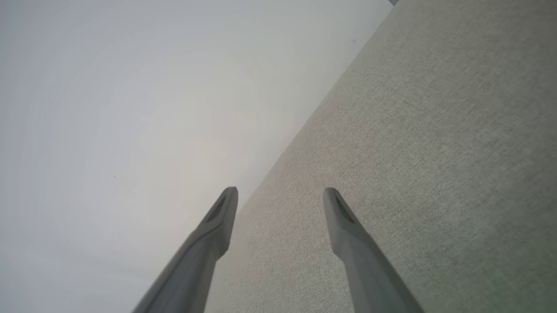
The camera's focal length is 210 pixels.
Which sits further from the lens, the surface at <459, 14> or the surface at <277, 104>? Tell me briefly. Looks like the surface at <277, 104>.
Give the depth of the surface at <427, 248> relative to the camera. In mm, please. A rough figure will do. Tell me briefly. About 132 mm.
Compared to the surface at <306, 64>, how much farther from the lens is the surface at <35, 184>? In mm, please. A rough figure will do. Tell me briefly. by 111 mm
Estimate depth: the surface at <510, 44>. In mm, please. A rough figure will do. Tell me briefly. Maybe 136 mm.
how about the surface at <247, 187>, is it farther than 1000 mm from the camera No
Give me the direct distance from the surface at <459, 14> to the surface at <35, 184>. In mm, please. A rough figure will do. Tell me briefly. My estimate is 1011 mm.
